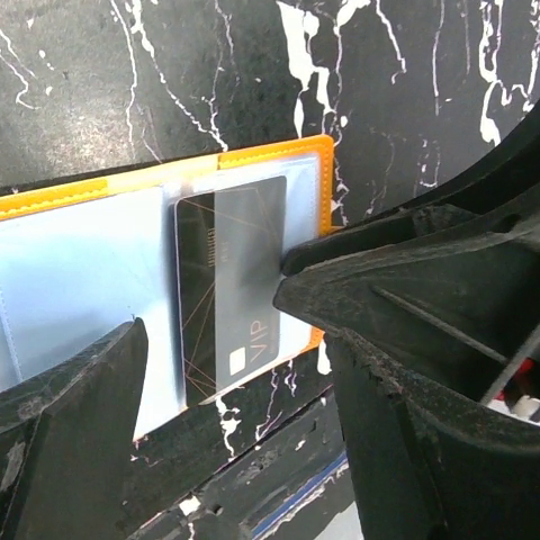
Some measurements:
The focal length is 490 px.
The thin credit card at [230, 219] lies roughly 2 inches from the fingertips.
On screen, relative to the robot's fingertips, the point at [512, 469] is lower.
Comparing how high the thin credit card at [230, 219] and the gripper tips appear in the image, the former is higher.
